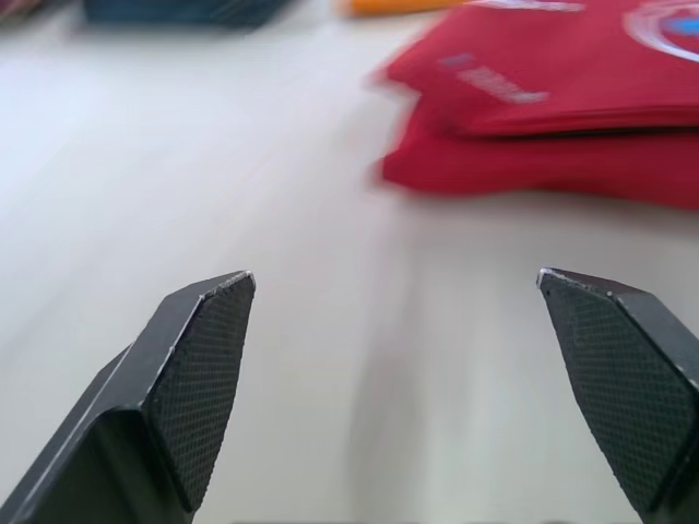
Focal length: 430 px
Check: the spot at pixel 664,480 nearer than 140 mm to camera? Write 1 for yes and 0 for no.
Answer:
1
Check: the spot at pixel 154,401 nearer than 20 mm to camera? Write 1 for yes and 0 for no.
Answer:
0
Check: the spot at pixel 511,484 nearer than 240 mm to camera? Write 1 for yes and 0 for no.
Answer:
1
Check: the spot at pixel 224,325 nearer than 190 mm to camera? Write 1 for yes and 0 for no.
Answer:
1
